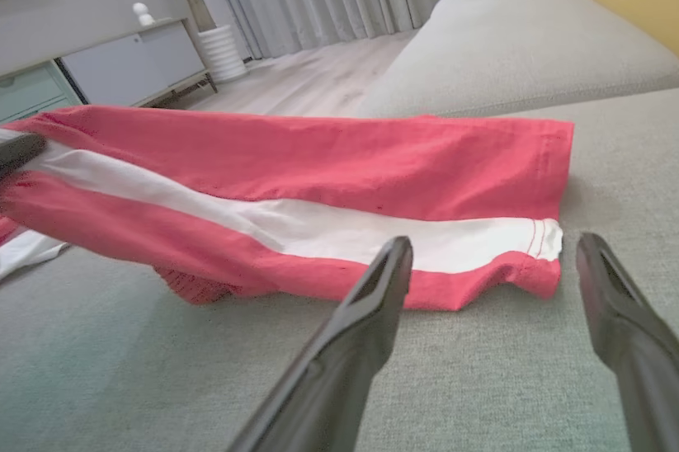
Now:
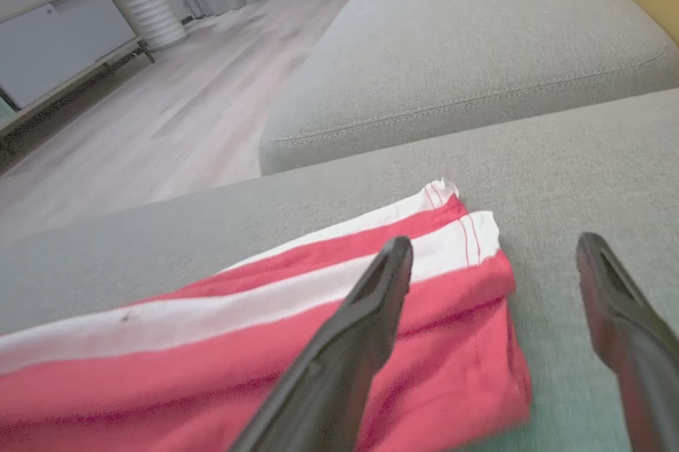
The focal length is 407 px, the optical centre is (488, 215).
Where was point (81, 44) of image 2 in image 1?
[158, 70]
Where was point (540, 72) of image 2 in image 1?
[579, 81]
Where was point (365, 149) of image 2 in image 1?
hidden
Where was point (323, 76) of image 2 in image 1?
[404, 82]
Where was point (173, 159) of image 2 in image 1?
hidden
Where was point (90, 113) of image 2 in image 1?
hidden
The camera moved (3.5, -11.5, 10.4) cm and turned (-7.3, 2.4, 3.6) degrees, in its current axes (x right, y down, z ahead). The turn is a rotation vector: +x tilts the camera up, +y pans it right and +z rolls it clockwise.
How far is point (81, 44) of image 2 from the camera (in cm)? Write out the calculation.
In image 1: (158, 70)
Lens distortion: too large to triangulate
Depth ≈ 199.3 cm
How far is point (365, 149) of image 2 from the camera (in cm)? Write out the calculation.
In image 1: hidden, so can't triangulate
Depth ≈ 48.4 cm
